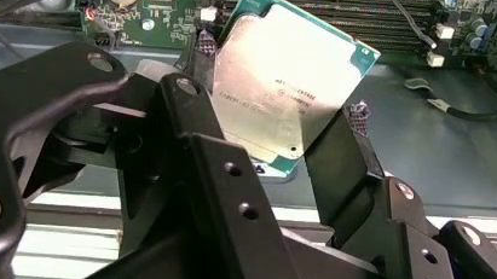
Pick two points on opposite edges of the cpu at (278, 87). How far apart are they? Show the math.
True size: about 4.3 cm
Edges: (216, 53), (332, 117)
Size in the image = sqrt((332 - 216)^2 + (117 - 53)^2) = 132 px
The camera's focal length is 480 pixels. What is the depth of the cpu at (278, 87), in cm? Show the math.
Distance = focal length * true size / size in the image = 480 * 4.3 / 132 = 15.6 cm
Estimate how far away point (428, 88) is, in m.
0.307
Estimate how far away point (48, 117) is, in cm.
8.8
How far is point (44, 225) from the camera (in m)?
0.218
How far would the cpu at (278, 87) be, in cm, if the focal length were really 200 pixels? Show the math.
Distance = focal length * true size / size in the image = 200 * 4.3 / 132 = 6.5 cm
